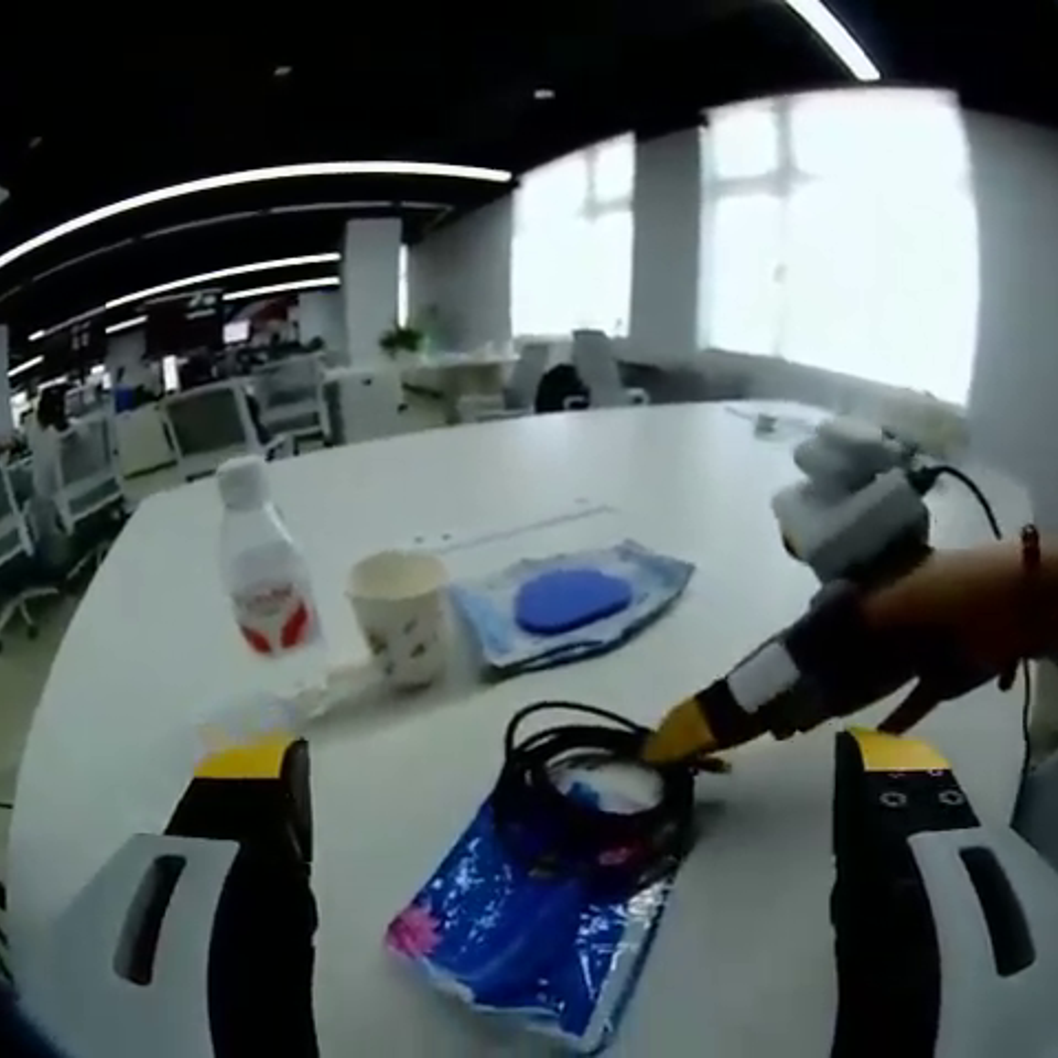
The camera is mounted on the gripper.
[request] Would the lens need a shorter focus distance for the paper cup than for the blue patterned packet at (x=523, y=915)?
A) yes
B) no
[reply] B) no
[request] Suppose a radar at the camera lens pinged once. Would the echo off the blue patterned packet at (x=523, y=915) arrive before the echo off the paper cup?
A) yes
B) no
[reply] A) yes
